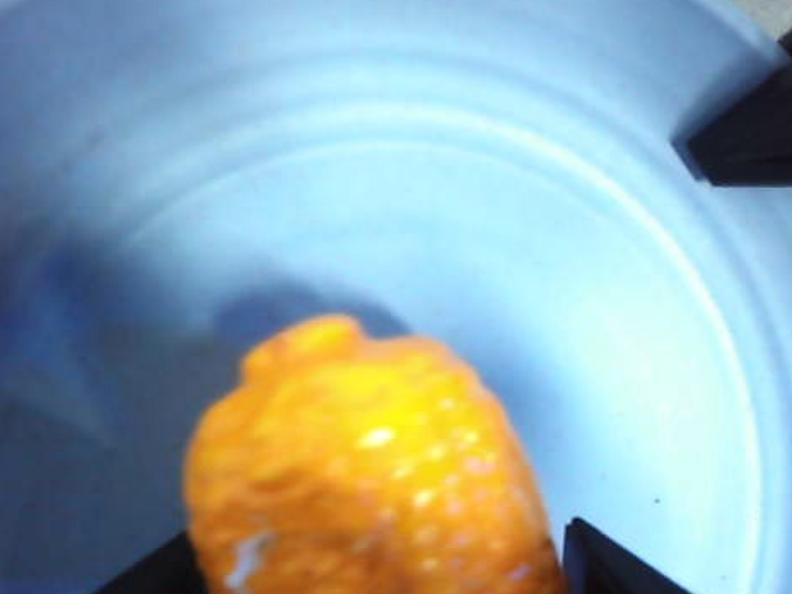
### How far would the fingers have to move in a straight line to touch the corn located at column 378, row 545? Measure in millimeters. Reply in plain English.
Right now, the corn located at column 378, row 545 is 23 millimeters from the gripper tips.

